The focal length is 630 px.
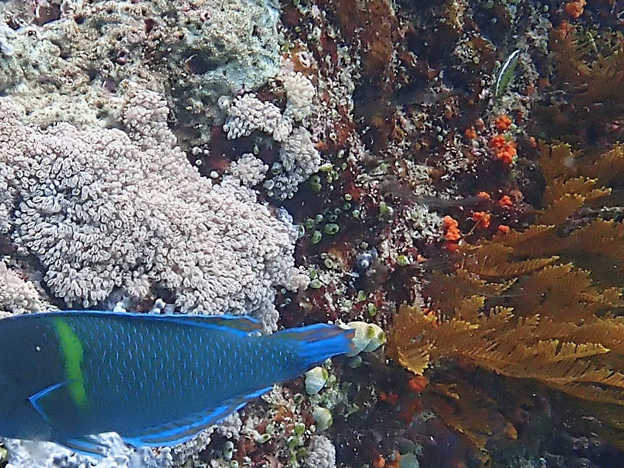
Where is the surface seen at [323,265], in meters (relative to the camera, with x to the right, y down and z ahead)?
(0.06, 0.15, 3.06)

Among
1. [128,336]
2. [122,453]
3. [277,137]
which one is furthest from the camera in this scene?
[277,137]

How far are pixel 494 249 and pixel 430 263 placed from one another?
0.35m

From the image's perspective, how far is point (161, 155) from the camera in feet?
8.54

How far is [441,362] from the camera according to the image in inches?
132

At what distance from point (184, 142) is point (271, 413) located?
1199 millimetres

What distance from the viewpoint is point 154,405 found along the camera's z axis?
137 cm

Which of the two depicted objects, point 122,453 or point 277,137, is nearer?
point 122,453

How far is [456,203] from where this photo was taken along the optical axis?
352 centimetres

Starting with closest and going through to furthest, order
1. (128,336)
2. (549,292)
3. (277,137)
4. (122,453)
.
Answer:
(128,336) < (122,453) < (277,137) < (549,292)

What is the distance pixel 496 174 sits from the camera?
3706mm

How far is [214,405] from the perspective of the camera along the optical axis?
1403mm

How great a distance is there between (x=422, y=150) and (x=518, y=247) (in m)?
0.79

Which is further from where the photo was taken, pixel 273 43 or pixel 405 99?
pixel 405 99

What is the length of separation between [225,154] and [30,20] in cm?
99

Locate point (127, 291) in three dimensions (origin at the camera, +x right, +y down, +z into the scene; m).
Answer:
(-0.64, 0.21, 2.37)

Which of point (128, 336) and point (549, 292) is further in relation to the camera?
point (549, 292)

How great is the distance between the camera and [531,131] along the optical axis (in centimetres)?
398

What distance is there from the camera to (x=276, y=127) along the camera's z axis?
2.73 metres

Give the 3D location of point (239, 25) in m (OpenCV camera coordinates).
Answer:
(-0.29, -0.87, 2.77)

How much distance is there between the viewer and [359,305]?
3122 mm

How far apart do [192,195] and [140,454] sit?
0.98 metres

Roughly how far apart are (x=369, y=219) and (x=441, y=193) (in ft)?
2.05
